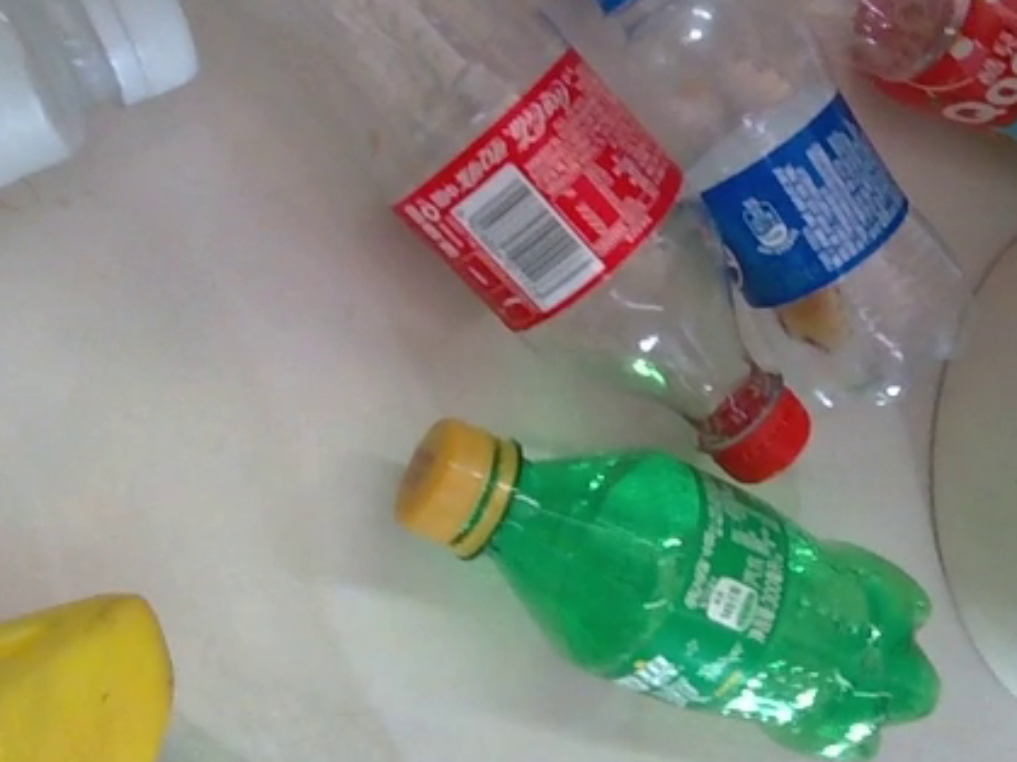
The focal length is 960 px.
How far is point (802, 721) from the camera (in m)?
0.254
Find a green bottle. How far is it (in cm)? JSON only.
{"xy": [668, 581], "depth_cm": 23.3}
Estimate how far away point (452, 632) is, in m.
0.265
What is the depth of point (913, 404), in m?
0.345
